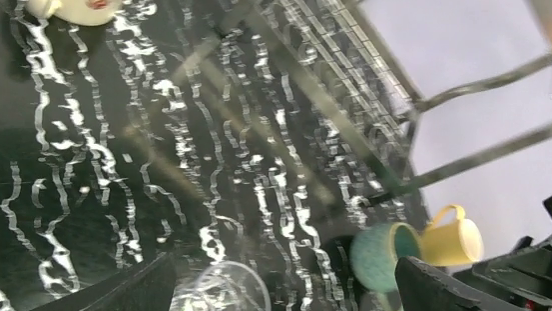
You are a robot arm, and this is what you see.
claw tip to the blue cup at (376, 250) distance: 44 centimeters
